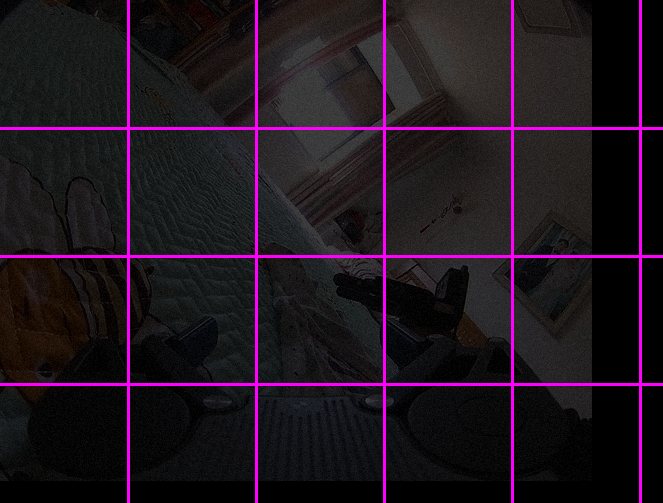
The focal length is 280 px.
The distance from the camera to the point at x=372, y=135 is 2.45 m.
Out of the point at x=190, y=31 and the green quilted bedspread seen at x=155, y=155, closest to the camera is the green quilted bedspread seen at x=155, y=155.
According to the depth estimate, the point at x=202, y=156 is 0.43 m from the camera.
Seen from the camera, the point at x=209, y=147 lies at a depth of 0.54 m.
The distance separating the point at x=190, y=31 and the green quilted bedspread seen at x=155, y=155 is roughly 1.96 m.
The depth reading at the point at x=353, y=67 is 2.77 m.
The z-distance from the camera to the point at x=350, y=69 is 2.78 m.
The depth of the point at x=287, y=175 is 2.56 m.
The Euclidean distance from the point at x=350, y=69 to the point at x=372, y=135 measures 1.15 m.
